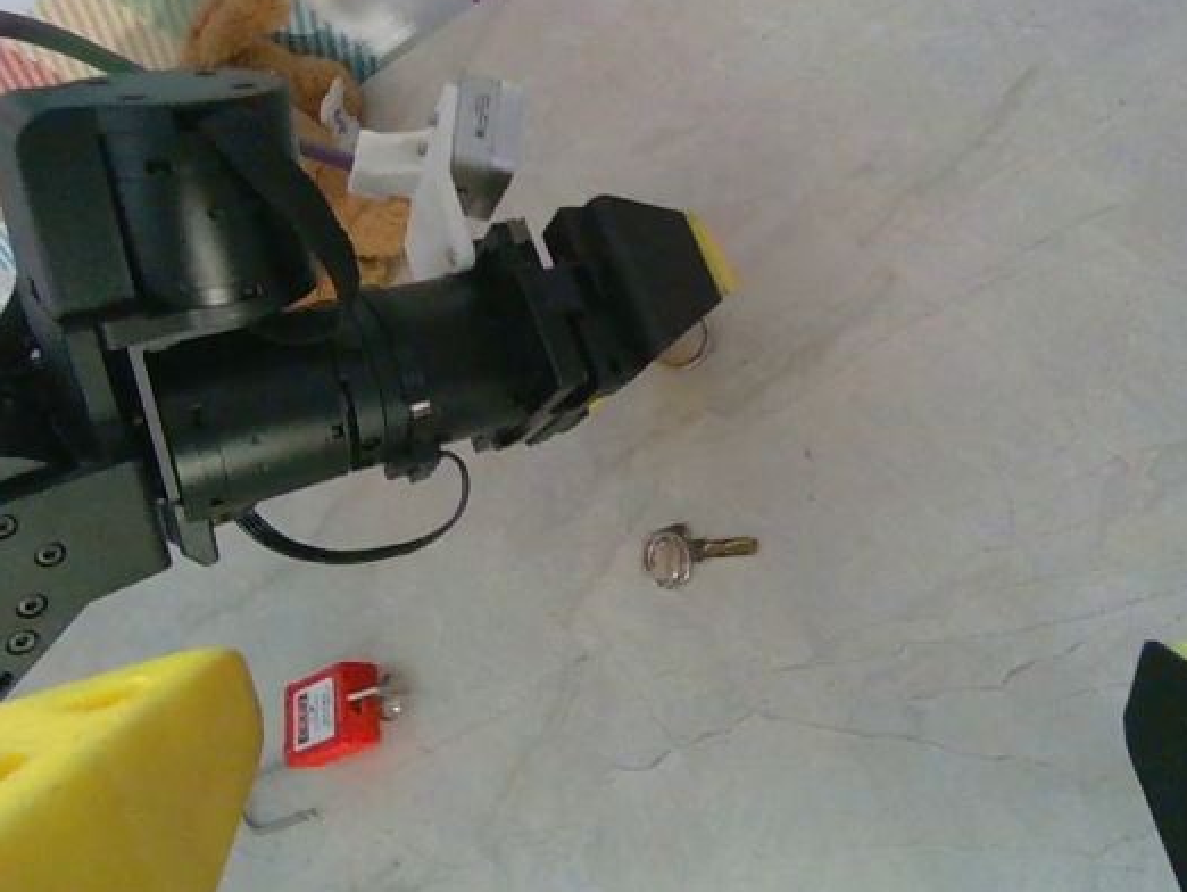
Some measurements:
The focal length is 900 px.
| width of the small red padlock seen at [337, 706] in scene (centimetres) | 5.7 |
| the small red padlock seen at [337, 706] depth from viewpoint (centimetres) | 41.3 |
